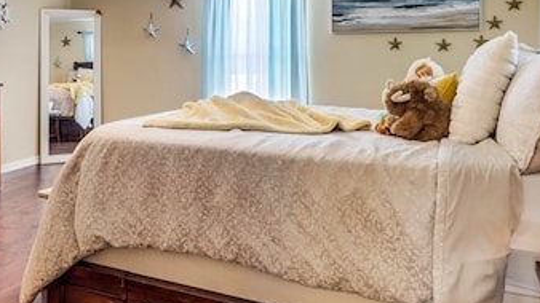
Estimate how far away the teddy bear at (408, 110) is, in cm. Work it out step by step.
Edge pixels: (376, 124), (449, 123)
Physical span ≈ 28.3 cm
Span in the image = √((449 − 376)² + (124 − 123)²) = 73 px
Focal length ≈ 460 px
Depth = focal length × physical span / span in the image = 460 × 28.3 / 73 = 178.3 cm
